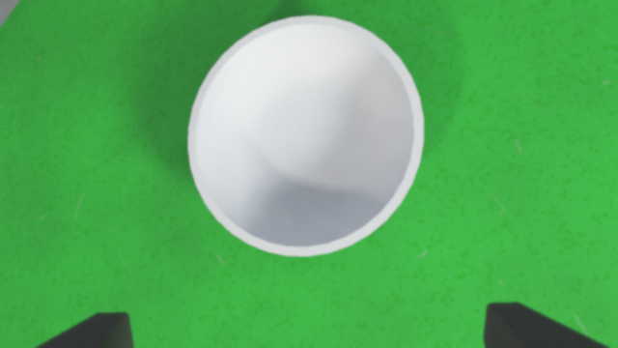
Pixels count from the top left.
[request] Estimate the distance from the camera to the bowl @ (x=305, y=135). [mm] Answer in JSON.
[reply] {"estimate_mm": 204}
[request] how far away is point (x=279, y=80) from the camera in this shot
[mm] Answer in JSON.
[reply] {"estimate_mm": 207}
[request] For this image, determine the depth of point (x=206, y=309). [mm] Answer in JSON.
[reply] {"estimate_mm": 210}
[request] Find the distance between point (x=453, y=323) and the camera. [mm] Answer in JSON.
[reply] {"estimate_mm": 188}
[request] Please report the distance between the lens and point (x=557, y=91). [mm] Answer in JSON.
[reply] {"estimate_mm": 188}
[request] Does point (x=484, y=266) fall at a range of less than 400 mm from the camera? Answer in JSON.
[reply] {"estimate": true}
